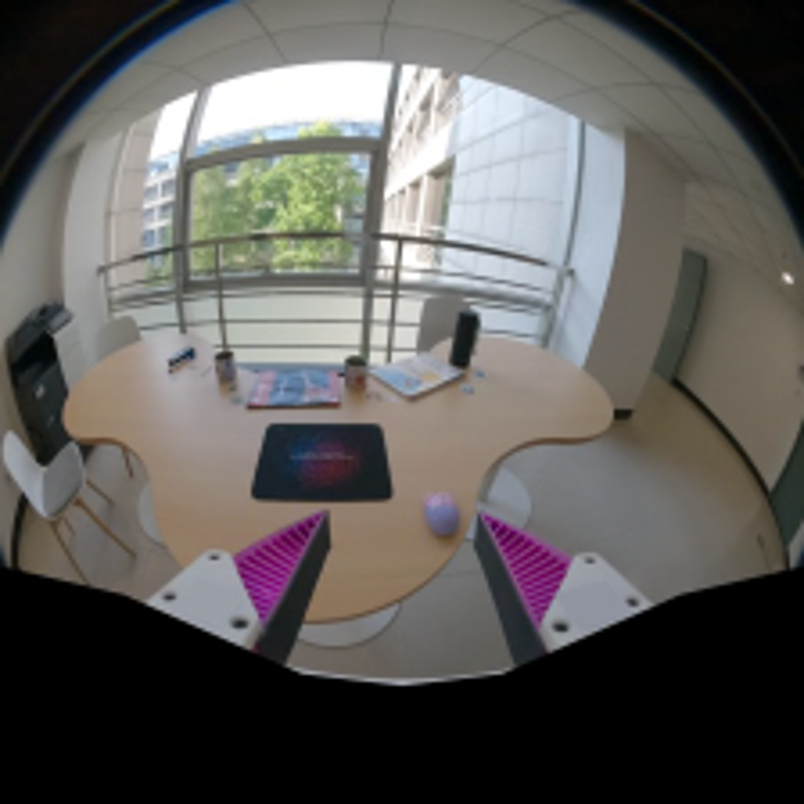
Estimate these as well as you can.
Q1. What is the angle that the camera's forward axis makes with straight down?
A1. approx. 57 degrees

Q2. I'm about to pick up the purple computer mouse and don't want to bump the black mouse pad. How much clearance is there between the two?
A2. approx. 75 mm

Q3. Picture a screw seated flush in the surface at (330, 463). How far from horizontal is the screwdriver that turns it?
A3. approx. 89 degrees

